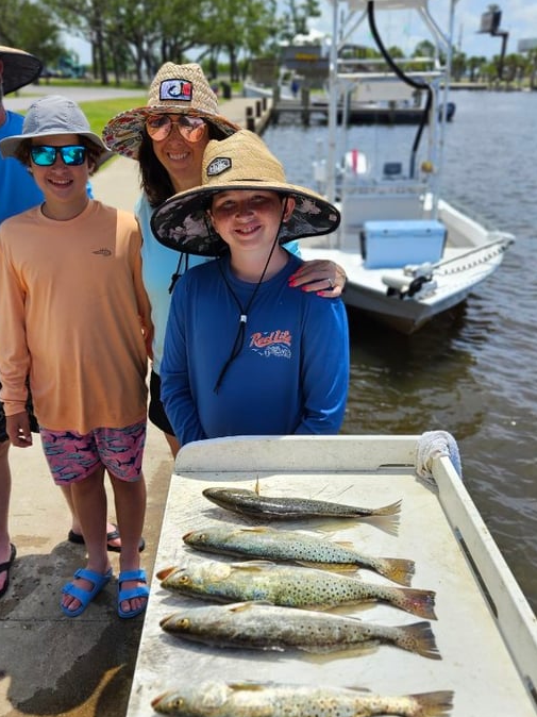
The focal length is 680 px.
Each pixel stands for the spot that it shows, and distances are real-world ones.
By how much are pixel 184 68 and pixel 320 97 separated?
228 feet

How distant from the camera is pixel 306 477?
2714 mm

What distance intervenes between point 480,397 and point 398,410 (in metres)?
1.19

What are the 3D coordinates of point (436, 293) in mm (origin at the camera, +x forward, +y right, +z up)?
(9650, 2346, 900)

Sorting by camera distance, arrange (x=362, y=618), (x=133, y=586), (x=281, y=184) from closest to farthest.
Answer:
1. (x=362, y=618)
2. (x=281, y=184)
3. (x=133, y=586)

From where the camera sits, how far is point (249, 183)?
254 centimetres

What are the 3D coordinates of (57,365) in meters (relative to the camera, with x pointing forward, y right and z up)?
(3.23, -1.01, -0.04)

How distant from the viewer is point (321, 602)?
6.59 ft

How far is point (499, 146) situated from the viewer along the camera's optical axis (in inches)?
1536

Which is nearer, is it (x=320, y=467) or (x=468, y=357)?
(x=320, y=467)

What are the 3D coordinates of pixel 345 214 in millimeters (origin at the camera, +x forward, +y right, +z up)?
(12338, 1356, 2542)

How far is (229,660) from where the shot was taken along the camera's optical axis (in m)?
1.82

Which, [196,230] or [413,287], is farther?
[413,287]

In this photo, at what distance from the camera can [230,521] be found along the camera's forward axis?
2410 mm

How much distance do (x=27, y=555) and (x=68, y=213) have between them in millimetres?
2285

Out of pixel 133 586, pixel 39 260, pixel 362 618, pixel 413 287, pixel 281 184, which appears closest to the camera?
pixel 362 618

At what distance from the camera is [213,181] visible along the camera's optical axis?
2589 mm

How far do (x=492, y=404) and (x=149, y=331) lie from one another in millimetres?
6526

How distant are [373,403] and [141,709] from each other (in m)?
7.56

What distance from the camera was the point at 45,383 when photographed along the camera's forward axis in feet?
10.8

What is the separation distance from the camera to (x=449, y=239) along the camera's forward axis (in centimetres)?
1361

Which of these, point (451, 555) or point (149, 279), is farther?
point (149, 279)

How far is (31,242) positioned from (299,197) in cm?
123
